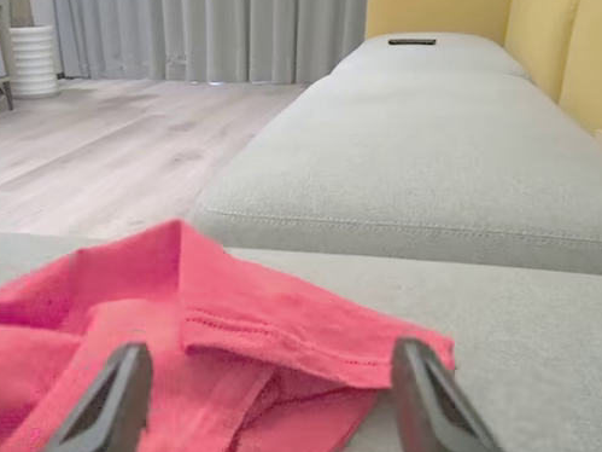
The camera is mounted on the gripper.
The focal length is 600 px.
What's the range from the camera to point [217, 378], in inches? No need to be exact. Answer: ~9 inches
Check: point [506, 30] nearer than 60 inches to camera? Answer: No
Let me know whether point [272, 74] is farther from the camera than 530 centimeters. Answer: No
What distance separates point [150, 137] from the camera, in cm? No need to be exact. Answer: ~248 centimeters
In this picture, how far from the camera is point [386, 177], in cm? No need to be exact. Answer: ~70 centimeters
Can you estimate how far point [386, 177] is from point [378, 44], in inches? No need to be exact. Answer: ~63 inches
